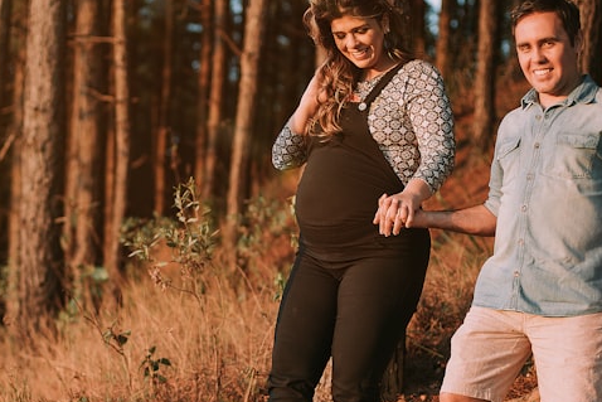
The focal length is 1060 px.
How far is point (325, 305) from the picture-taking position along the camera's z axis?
410 centimetres

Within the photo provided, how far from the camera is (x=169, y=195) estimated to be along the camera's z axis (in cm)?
1736

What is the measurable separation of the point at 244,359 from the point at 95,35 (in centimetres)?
751

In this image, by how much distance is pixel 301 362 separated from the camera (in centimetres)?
410

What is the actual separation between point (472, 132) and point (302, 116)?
10.6 m

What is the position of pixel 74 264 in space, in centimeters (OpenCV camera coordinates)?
(-212, 59, 983)

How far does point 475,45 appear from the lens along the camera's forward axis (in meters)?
20.2

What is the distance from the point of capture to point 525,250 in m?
3.54

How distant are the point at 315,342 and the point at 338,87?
3.22 feet

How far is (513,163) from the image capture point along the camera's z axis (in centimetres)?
370

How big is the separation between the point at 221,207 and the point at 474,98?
4323 mm

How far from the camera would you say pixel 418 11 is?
1956 centimetres

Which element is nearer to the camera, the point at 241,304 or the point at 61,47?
the point at 241,304

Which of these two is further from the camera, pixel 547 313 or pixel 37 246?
pixel 37 246

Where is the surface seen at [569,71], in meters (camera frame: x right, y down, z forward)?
(0.87, -0.42, 3.59)

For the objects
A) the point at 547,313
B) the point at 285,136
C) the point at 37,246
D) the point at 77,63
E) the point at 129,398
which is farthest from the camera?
the point at 77,63

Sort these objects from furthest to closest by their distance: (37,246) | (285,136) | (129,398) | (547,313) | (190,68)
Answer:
1. (190,68)
2. (37,246)
3. (129,398)
4. (285,136)
5. (547,313)

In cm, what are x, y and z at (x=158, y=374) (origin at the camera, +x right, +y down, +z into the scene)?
(-80, 98, 589)

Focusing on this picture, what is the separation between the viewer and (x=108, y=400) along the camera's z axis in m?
5.74

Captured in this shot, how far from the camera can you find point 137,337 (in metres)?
6.75

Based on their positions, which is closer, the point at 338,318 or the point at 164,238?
the point at 338,318

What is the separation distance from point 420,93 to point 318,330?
38.2 inches

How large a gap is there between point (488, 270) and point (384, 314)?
1.55 ft
